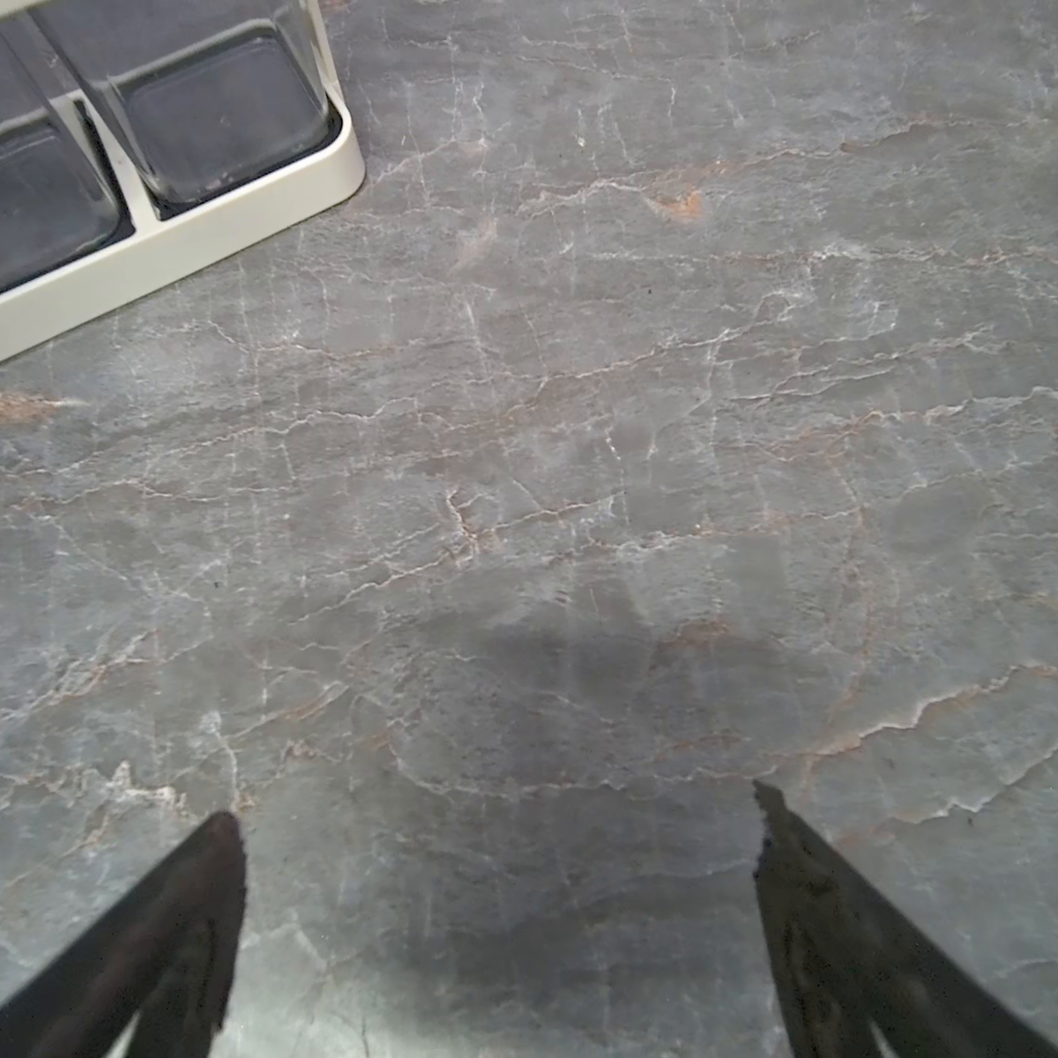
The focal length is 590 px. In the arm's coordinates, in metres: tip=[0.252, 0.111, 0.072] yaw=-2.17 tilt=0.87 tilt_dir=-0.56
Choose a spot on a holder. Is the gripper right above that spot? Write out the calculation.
Holder: at (57, 306)
Where the gripper would land: (508, 828)
Gap right in the picture ~ -0.152 m
Gap up in the picture ~ 0.144 m
Picture right, in the arm's axes = (cos(yaw), sin(yaw)) = (cos(-2.17), sin(-2.17)) = (-0.564, -0.826)
Picture up, in the arm's axes = (-sin(yaw), cos(yaw)) = (0.826, -0.564)
Move = gap right * picture right + gap up * picture up = -0.152 * (-0.564, -0.826) + 0.144 * (0.826, -0.564) = (0.205, 0.044) m
New position = tip + move = (0.252, 0.111) + (0.205, 0.044) = (0.457, 0.155) m
Length of the move = sqrt(0.205**2 + 0.044**2) = 0.210 m
Lined up (within 0.02 m)? 0.210 >= 0.02, so no
